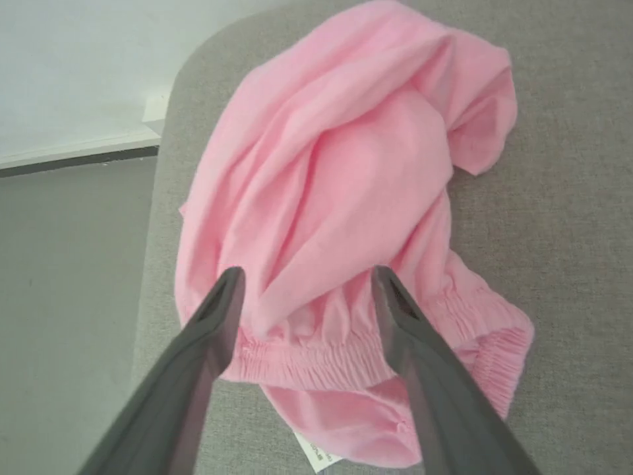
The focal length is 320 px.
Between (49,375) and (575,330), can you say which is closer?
(575,330)

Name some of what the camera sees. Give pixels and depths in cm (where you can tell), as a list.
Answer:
- shorts (349, 146): 13.4 cm
- tag (312, 454)
- waistband (309, 359): 12.5 cm

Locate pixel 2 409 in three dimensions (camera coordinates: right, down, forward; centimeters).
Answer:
(-70.4, 38.5, 69.2)

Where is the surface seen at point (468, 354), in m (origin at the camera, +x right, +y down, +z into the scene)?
(0.067, 0.052, 0.142)

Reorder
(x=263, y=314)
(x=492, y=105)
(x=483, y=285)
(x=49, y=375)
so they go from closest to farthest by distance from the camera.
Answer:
(x=263, y=314), (x=483, y=285), (x=492, y=105), (x=49, y=375)

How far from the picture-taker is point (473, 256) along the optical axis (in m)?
0.174

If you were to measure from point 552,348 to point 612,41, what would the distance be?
203 mm

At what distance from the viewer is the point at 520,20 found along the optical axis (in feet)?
0.721

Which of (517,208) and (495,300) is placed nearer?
(495,300)

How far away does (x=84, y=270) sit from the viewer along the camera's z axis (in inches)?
31.90

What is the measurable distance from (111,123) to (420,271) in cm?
77.7

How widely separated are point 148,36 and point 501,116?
0.486 meters

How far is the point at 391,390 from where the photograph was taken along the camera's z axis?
0.129m

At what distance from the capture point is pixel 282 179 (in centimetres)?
13.3

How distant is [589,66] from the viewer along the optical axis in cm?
19.1

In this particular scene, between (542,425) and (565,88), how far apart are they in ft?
0.631

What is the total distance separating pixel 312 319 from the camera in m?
0.125

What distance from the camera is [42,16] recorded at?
41.2 cm
